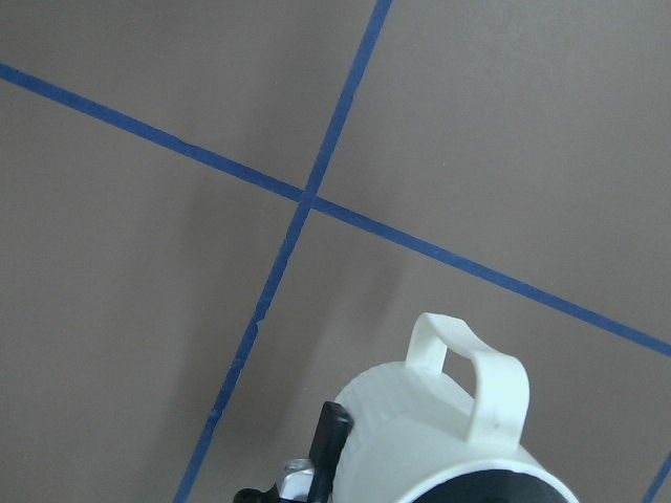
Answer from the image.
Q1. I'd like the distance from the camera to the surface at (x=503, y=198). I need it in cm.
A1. Around 37.5 centimeters.

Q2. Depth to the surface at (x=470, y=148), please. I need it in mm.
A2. That's 366 millimeters.

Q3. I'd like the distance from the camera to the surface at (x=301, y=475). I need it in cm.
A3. It's 19.8 centimeters away.

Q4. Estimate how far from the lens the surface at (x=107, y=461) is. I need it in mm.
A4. That's 384 millimeters.

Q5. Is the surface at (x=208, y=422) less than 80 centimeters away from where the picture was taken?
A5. yep

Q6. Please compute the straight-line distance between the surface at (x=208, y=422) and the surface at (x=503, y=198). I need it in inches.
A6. That's roughly 11.4 inches.

